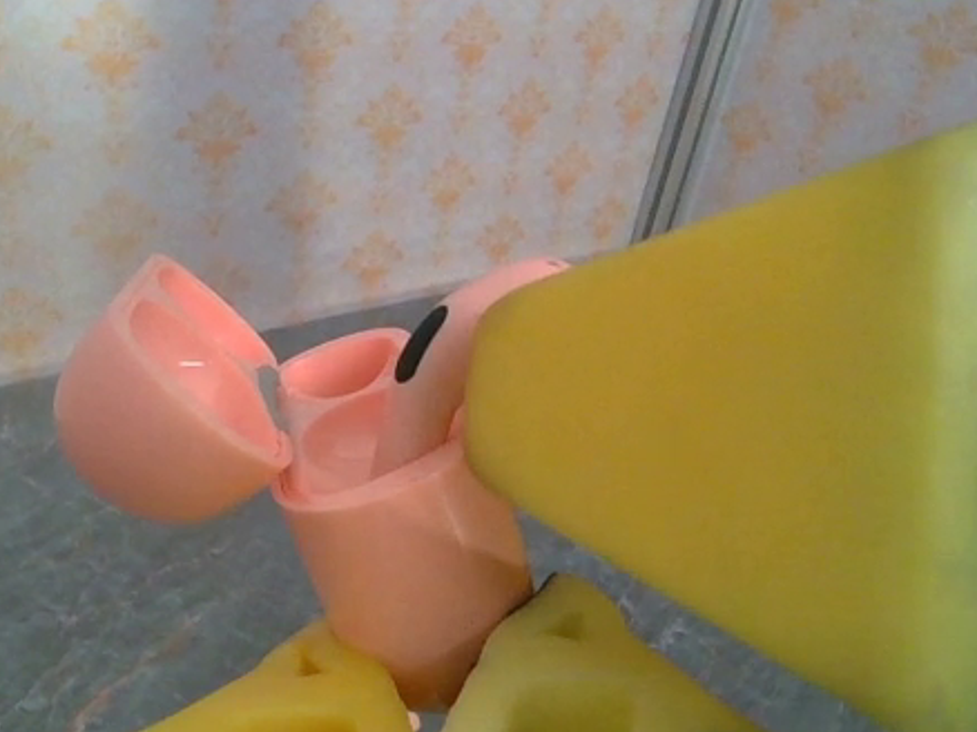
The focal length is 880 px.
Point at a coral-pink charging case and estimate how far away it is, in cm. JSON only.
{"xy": [416, 556], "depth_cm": 7.4}
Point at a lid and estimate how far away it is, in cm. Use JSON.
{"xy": [168, 429], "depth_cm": 7.0}
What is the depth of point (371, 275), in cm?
75.6
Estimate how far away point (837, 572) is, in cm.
4.7
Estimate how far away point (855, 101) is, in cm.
75.3
